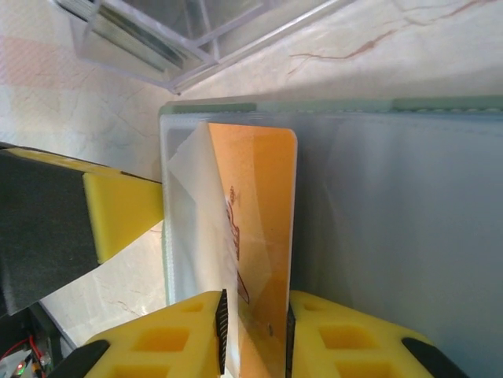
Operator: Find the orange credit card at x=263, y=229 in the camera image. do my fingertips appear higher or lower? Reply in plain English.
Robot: In the camera image, the fingertips appear lower than the orange credit card at x=263, y=229.
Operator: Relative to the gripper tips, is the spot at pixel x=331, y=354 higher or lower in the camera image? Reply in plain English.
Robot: In the camera image, the spot at pixel x=331, y=354 appears lower than the gripper tips.
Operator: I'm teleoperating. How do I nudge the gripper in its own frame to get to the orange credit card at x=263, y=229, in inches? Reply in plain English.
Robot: About 0.1 in to the right, 1.1 in up and 0.1 in forward.
